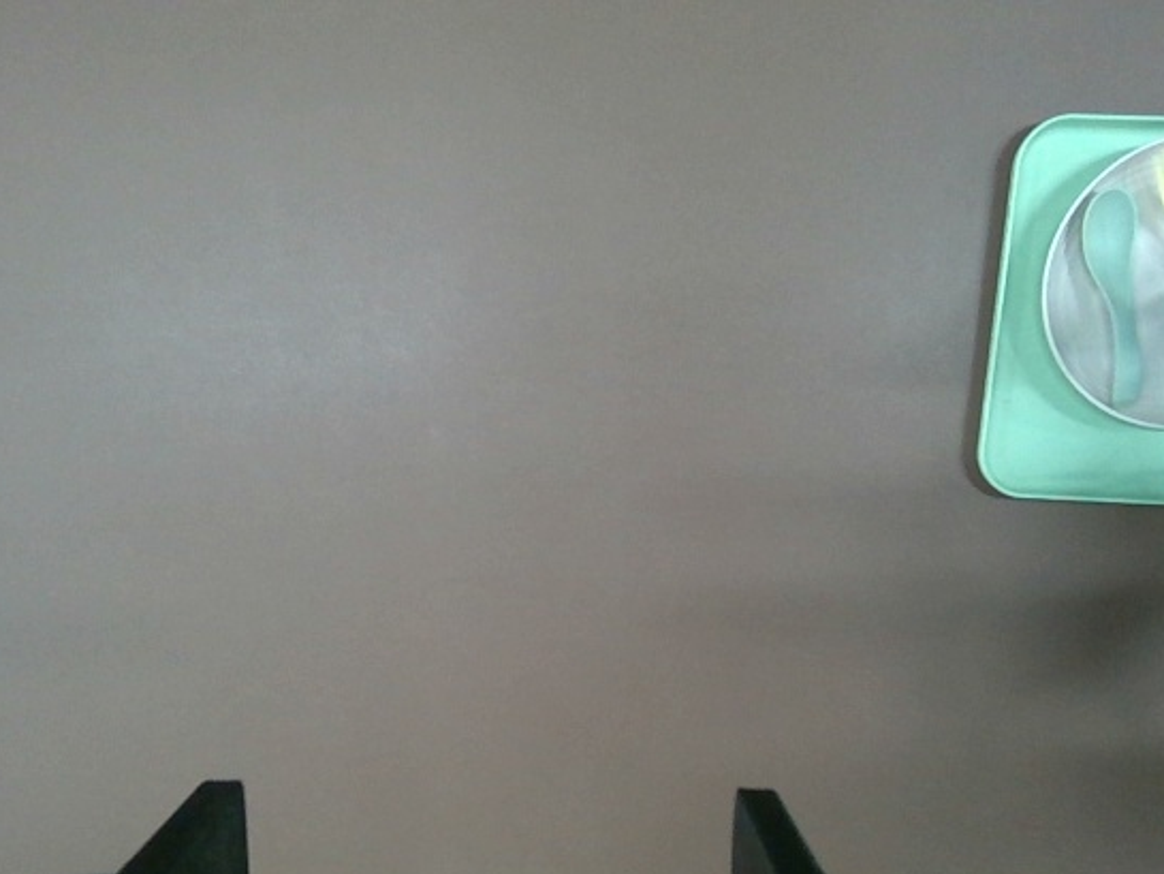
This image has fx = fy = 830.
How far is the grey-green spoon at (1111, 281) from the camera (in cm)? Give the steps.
True span ≈ 15.1 cm
Edges: (1109, 191), (1115, 407)
Span in the image = √((1115 − 1109)² + (407 − 191)²) = 216 px
Depth = focal length × true span / span in the image = 830 × 15.1 / 216 = 58.0 cm
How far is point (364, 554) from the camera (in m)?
0.645
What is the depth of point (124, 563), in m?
0.655
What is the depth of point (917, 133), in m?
0.583
